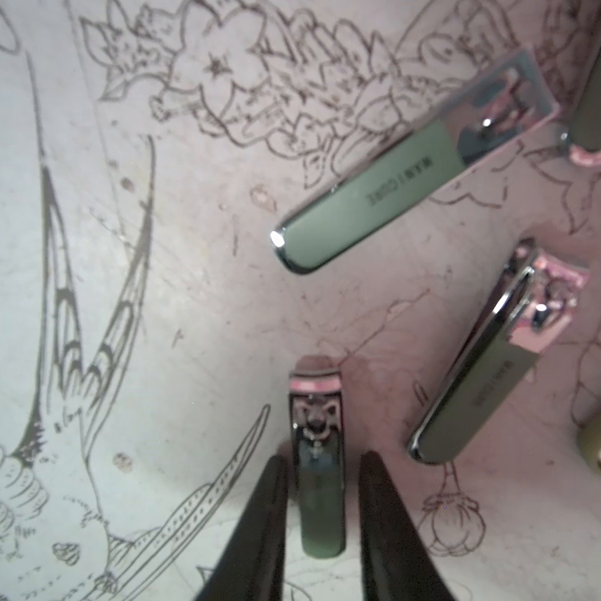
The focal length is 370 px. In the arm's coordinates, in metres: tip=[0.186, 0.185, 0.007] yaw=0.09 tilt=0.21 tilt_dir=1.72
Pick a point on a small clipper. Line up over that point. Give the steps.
Small clipper: pixel (527, 312)
Spot straight below the gripper: (324, 476)
Offset right in the image ≈ 0.039 m
Offset up in the image ≈ 0.047 m
Image right, in the arm's axes = (cos(yaw), sin(yaw)) = (cos(0.09), sin(0.09)) = (0.996, 0.090)
Image up, in the arm's axes = (-sin(yaw), cos(yaw)) = (-0.090, 0.996)
Move = offset right * image right + offset up * image up = 0.039 * (0.996, 0.090) + 0.047 * (-0.090, 0.996) = (0.035, 0.050) m
New position = tip + move = (0.186, 0.185) + (0.035, 0.050) = (0.221, 0.235) m
Distance to move = sqrt(0.035^2 + 0.050^2) = 0.061 m
Lined up already (within 0.02 m)? 0.061 >= 0.02, so no
